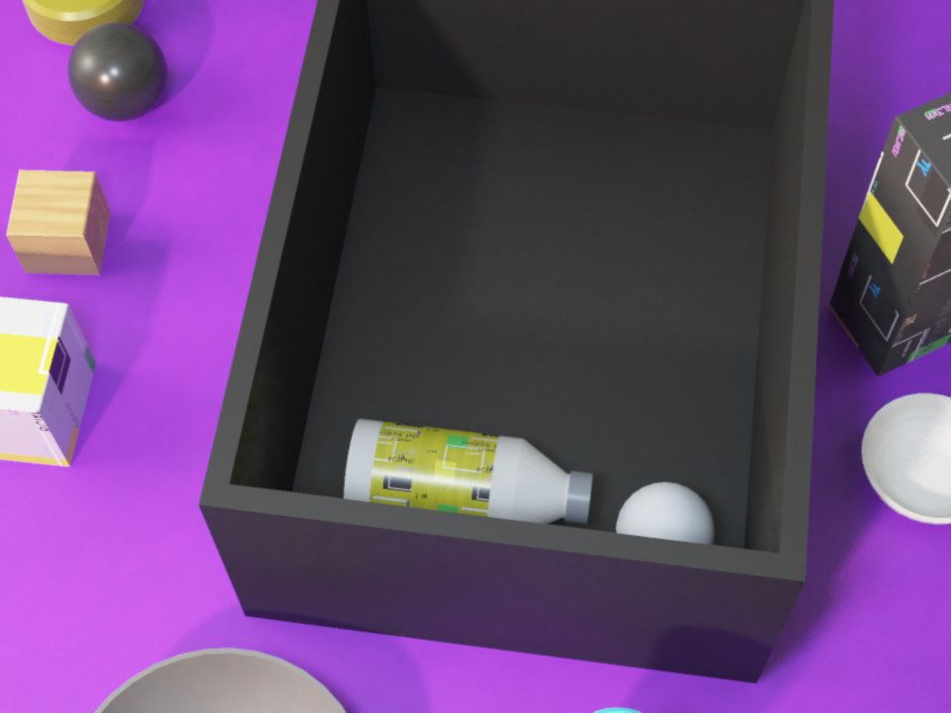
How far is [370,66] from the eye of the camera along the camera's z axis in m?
1.11

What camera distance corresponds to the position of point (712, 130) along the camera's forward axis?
1.12 m

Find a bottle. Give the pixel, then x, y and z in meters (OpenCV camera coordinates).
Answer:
[462,473], at (-0.008, 0.067, 0.941)

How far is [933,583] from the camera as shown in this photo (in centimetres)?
97.2

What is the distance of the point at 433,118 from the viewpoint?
113.0 cm

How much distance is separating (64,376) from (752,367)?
0.42 m

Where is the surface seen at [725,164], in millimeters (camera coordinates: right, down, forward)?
(169, -129, 1109)

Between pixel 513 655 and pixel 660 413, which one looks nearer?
pixel 513 655

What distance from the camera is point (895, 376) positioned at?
103.6cm

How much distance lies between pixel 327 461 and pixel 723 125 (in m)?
0.36

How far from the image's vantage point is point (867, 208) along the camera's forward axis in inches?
37.53

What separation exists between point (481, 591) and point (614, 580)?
80mm

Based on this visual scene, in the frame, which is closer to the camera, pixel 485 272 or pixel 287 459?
pixel 287 459

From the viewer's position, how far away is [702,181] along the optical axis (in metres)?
1.10

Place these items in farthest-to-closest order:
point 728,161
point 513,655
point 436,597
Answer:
point 728,161
point 513,655
point 436,597

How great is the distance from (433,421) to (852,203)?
32.0 cm

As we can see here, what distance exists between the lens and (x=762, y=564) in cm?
79.9

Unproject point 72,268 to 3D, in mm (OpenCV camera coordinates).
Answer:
(-262, -57, 1072)
